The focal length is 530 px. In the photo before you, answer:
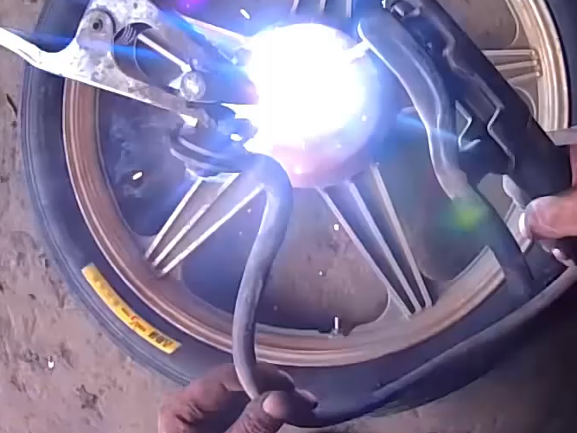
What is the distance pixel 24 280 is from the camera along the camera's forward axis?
1.896 feet

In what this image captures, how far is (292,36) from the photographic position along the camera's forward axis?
0.458m

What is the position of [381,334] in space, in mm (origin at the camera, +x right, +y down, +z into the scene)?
(82, 108, 471)

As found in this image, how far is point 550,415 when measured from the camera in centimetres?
51.9

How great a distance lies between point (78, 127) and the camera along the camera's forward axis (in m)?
0.493

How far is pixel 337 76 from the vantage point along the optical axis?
0.462 metres

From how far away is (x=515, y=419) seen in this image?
20.59 inches

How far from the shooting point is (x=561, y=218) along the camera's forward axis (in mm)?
289

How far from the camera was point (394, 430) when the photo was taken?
1.756ft

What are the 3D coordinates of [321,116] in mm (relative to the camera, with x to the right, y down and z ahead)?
(28, -88, 463)

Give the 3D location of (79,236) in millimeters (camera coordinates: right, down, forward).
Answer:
(-201, 23, 484)

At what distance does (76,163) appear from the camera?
49.1cm
